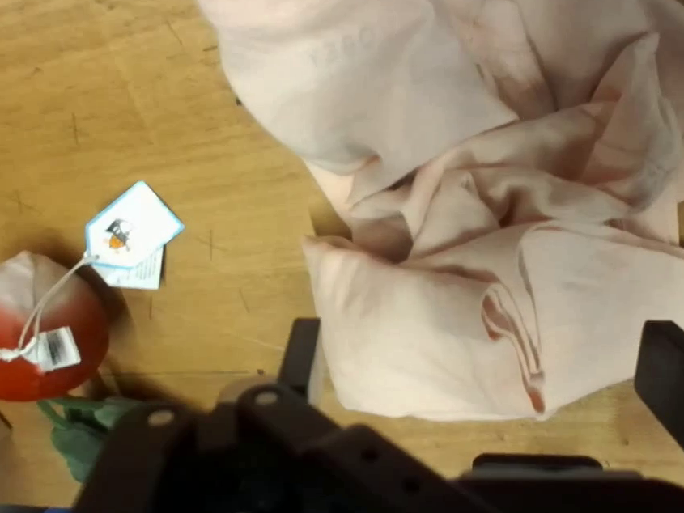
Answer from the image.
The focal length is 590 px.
From the viewpoint of this photo, the crumpled peach cloth seen at [433, 328] is 0.216 m away.
Comparing the spot at pixel [343, 504] with the spot at pixel [667, 44], the object at greater depth is the spot at pixel [667, 44].
In this photo, of the spot at pixel [401, 473] and the spot at pixel [567, 158], the more distant one is the spot at pixel [567, 158].
In camera coordinates, the spot at pixel [266, 64] has a depth of 0.216 m.
The straight-line distance between the spot at pixel [266, 64] and the crumpled peach cloth seen at [433, 328] is 0.113 m.
